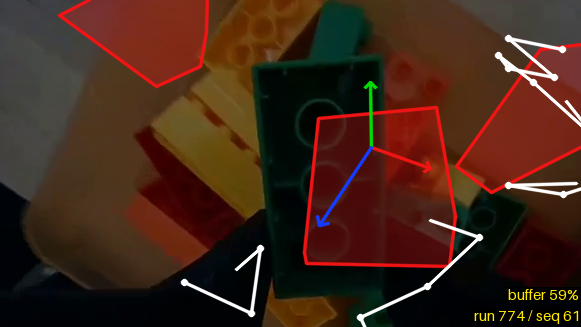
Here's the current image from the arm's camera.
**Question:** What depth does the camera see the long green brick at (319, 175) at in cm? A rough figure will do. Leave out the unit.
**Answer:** 9

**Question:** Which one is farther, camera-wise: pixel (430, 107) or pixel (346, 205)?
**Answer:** pixel (430, 107)

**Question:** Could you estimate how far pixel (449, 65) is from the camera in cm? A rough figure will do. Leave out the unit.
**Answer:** 17

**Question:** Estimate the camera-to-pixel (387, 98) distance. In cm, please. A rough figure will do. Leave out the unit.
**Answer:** 15

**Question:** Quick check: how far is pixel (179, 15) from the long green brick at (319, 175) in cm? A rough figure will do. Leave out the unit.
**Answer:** 14

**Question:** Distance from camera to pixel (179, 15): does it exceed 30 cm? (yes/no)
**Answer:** No

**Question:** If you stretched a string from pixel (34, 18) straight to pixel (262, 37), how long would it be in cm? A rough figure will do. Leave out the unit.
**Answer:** 15

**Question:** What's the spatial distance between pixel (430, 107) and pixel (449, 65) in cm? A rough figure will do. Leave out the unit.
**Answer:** 3

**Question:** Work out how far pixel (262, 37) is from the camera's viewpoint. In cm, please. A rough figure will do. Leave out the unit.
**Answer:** 16

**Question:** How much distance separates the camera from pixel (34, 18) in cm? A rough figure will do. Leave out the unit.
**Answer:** 19

